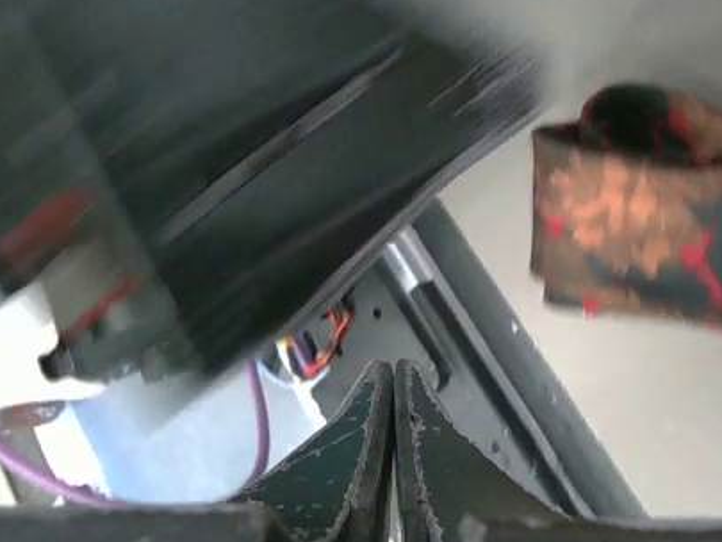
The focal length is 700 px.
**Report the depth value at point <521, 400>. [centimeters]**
about 33.9 centimeters

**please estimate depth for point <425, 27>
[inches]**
about 4.1 inches

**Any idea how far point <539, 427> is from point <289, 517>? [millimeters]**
about 285 millimeters

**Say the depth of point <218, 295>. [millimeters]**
about 91 millimeters

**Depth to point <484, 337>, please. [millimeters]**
about 348 millimeters

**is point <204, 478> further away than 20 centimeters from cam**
yes

